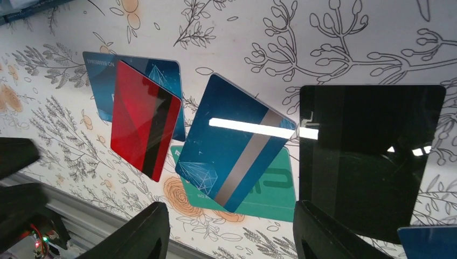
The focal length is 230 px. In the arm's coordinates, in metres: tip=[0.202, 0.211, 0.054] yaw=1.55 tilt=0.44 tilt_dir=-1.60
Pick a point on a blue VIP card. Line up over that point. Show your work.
Blue VIP card: at (240, 133)
Going straight down, the gripper lands at: (269, 158)
Offset right in the picture: about -0.018 m
Offset up in the picture: about 0.013 m
Picture right, in the arm's axes = (cos(yaw), sin(yaw)) = (cos(1.55), sin(1.55)) = (0.021, 1.000)
Picture up, in the arm's axes = (-sin(yaw), cos(yaw)) = (-1.000, 0.021)
Move = offset right * picture right + offset up * picture up = -0.018 * (0.021, 1.000) + 0.013 * (-1.000, 0.021) = (-0.013, -0.018) m
Target = tip + move = (0.202, 0.211) + (-0.013, -0.018) = (0.189, 0.193) m
Distance to move = sqrt((-0.013)^2 + (-0.018)^2) = 0.022 m
Lined up before moving (within 0.02 m)? 0.022 >= 0.02, so no
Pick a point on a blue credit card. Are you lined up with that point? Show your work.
Blue credit card: at (429, 242)
Going straight down, the gripper lands at: (269, 158)
Offset right in the picture: about 0.082 m
Offset up in the picture: about -0.028 m
Picture right, in the arm's axes = (cos(yaw), sin(yaw)) = (cos(1.55), sin(1.55)) = (0.021, 1.000)
Picture up, in the arm's axes = (-sin(yaw), cos(yaw)) = (-1.000, 0.021)
Move = offset right * picture right + offset up * picture up = 0.082 * (0.021, 1.000) + (-0.028) * (-1.000, 0.021) = (0.030, 0.081) m
Target = tip + move = (0.202, 0.211) + (0.030, 0.081) = (0.232, 0.292) m
Distance to move = sqrt(0.030^2 + 0.081^2) = 0.086 m
Lined up (within 0.02 m)? 0.086 >= 0.02, so no
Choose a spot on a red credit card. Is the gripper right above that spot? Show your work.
Red credit card: at (146, 107)
Going straight down, the gripper lands at: (269, 158)
Offset right in the picture: about -0.089 m
Offset up in the picture: about 0.019 m
Picture right, in the arm's axes = (cos(yaw), sin(yaw)) = (cos(1.55), sin(1.55)) = (0.021, 1.000)
Picture up, in the arm's axes = (-sin(yaw), cos(yaw)) = (-1.000, 0.021)
Move = offset right * picture right + offset up * picture up = -0.089 * (0.021, 1.000) + 0.019 * (-1.000, 0.021) = (-0.021, -0.089) m
Target = tip + move = (0.202, 0.211) + (-0.021, -0.089) = (0.181, 0.122) m
Distance to move = sqrt((-0.021)^2 + (-0.089)^2) = 0.091 m
Lined up (within 0.02 m)? 0.091 >= 0.02, so no
